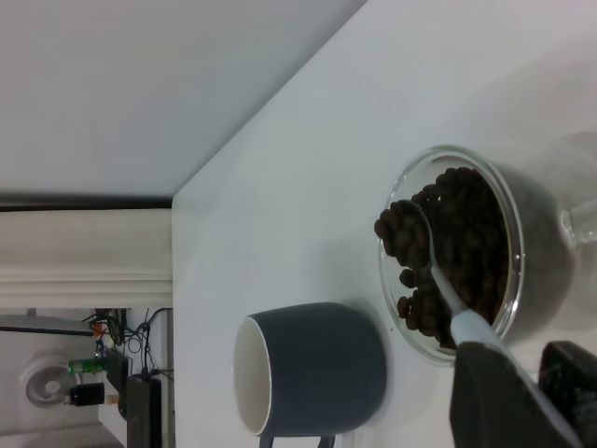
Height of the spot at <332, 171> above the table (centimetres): 0.0
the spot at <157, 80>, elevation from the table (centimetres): 11.1
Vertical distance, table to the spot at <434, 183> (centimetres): 6.7
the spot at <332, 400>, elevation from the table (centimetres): 4.6
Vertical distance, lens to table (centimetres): 22.9
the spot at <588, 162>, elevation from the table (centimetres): 0.0
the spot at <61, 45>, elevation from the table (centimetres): 20.0
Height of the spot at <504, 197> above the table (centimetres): 7.1
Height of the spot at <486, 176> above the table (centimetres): 7.2
